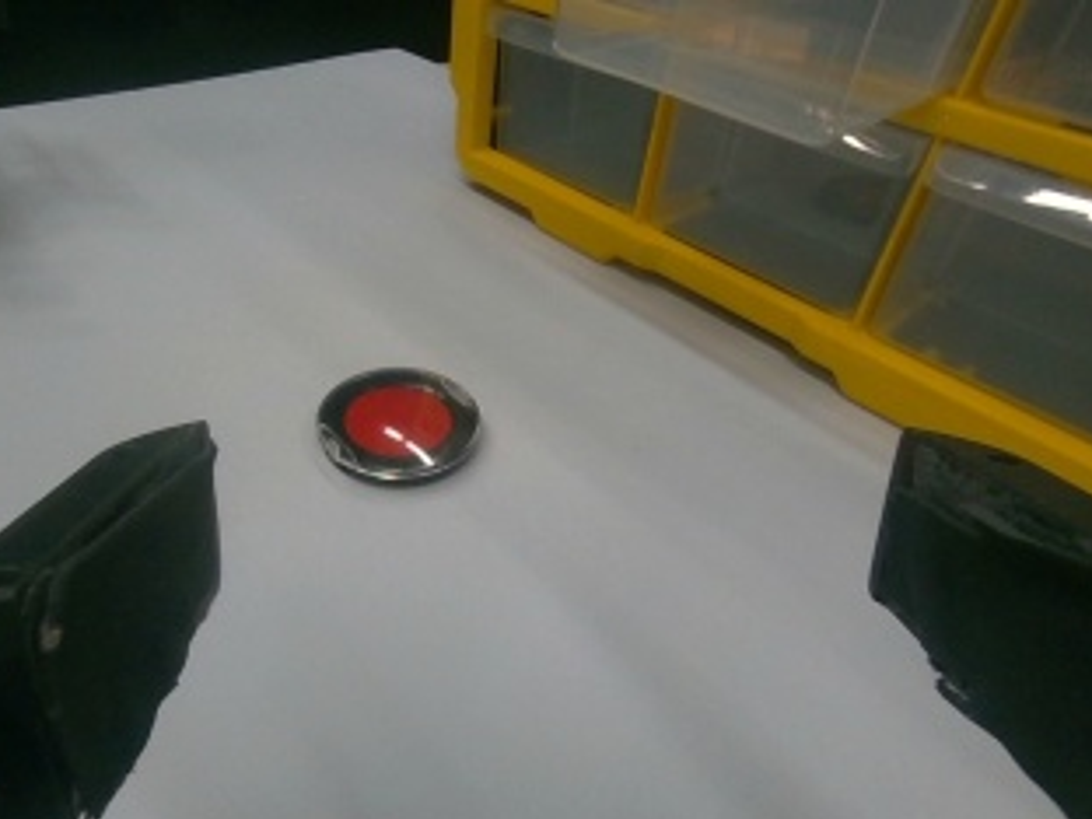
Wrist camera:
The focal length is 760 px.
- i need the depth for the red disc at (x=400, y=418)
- 28.8 centimetres.
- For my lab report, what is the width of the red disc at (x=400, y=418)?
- 4.0 centimetres.
